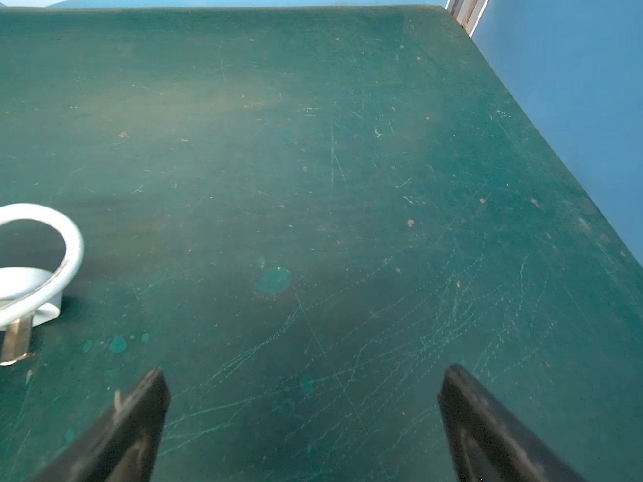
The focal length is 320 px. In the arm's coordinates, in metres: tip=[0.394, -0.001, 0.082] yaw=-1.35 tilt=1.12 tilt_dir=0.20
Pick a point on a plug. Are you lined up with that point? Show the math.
Plug: at (11, 288)
Spot straight below the gripper: (291, 422)
Offset right in the picture ~ -0.135 m
Offset up in the picture ~ 0.045 m
Picture right, in the arm's axes = (cos(yaw), sin(yaw)) = (cos(-1.35), sin(-1.35)) = (0.219, -0.976)
Picture up, in the arm's axes = (-sin(yaw), cos(yaw)) = (0.976, 0.219)
Move = offset right * picture right + offset up * picture up = -0.135 * (0.219, -0.976) + 0.045 * (0.976, 0.219) = (0.014, 0.142) m
New position = tip + move = (0.394, -0.001) + (0.014, 0.142) = (0.408, 0.141) m
Distance to move = sqrt(0.014**2 + 0.142**2) = 0.143 m
Lined up (within 0.02 m)? 0.143 >= 0.02, so no
